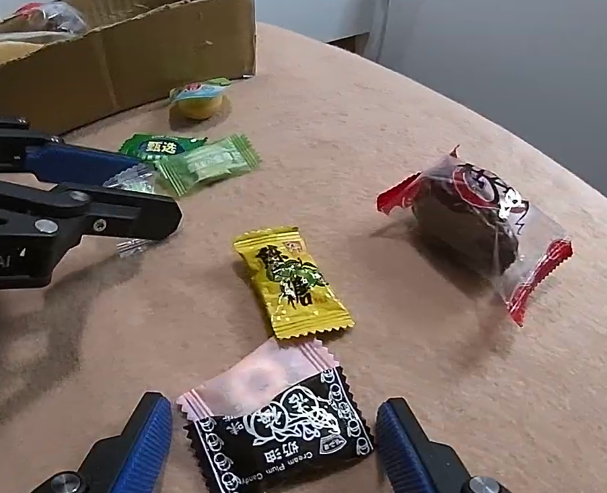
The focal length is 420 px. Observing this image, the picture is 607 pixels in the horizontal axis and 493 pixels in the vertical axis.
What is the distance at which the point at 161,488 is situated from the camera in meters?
0.099

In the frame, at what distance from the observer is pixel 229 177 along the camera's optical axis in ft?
0.634

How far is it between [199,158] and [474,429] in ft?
0.539

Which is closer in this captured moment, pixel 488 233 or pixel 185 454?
pixel 185 454

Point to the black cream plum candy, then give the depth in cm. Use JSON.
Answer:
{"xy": [280, 445], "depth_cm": 10.5}

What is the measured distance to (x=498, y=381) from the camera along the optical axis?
12.9 centimetres

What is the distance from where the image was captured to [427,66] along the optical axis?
0.689m

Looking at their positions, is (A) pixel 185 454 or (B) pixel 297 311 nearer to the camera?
(A) pixel 185 454

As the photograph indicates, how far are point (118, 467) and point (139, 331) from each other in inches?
2.63

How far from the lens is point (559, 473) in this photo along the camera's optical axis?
105mm

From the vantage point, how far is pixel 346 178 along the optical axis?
19.6 centimetres

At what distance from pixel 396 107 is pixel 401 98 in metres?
0.016

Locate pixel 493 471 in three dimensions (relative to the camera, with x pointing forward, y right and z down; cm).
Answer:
(10.7, 6.2, 6.8)

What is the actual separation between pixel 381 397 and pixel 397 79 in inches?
9.07

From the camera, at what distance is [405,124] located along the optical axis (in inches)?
9.21

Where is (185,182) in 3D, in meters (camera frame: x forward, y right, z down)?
(0.187, -0.054, -0.031)

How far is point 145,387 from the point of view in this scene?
0.121m

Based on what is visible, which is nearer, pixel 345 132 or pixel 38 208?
pixel 38 208
